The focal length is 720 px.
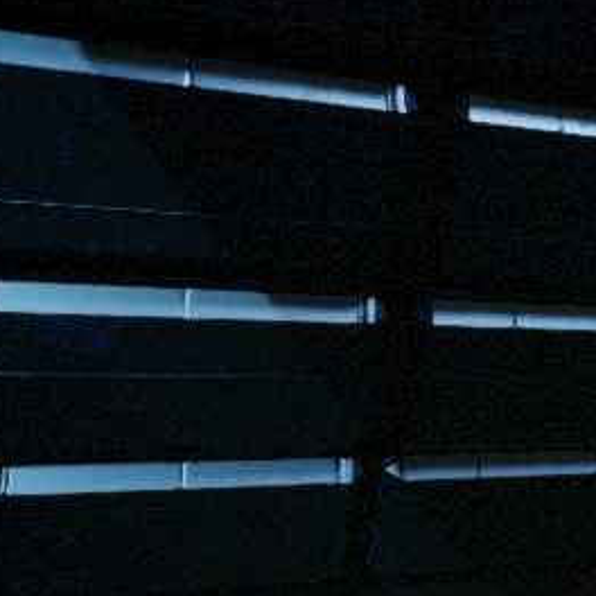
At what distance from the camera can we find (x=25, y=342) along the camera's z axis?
3210mm

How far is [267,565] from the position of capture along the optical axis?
12.7 feet

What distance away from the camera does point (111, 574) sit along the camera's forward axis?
12.5ft

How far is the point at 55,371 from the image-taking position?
328cm

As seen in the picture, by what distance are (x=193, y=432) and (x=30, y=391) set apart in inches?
26.7

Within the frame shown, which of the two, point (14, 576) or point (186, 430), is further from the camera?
point (14, 576)

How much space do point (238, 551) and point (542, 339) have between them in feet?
6.22

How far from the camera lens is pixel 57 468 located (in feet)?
11.8

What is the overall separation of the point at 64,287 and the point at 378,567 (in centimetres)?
224

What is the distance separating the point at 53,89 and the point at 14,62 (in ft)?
0.44

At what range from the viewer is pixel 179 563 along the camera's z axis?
12.5 ft

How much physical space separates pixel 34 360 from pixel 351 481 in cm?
155

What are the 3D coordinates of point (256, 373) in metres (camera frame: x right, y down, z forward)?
(-0.15, 0.35, 3.36)

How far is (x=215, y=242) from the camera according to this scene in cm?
307

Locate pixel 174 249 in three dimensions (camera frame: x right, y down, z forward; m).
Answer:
(-0.45, -0.19, 3.07)

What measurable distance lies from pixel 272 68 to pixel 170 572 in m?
2.52

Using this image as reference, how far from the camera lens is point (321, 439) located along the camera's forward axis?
3548mm

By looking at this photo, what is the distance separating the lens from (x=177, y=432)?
3.46m

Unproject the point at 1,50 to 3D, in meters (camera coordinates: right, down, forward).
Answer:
(-0.96, -0.83, 2.75)
